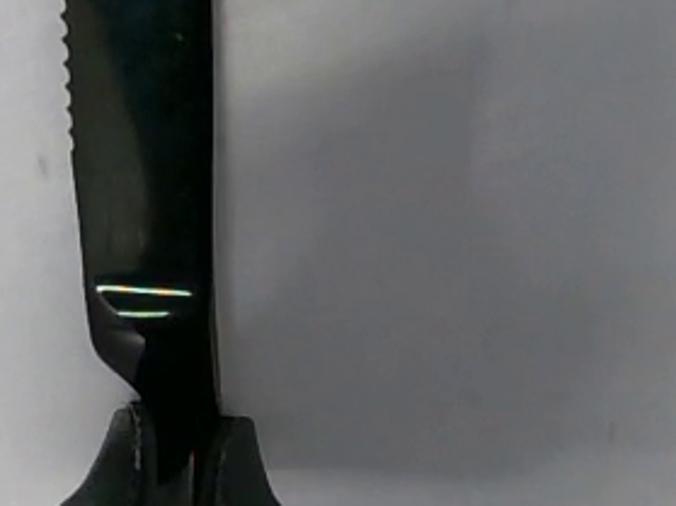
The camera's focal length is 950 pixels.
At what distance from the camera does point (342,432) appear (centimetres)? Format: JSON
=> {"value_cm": 15.0}
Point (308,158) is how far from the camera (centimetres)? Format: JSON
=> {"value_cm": 13.1}
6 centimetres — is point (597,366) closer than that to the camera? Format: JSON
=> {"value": false}
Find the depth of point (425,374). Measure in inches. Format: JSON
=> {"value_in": 5.7}
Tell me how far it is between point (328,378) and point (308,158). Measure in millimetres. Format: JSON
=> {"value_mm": 35}
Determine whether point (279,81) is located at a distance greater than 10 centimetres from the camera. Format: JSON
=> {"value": true}
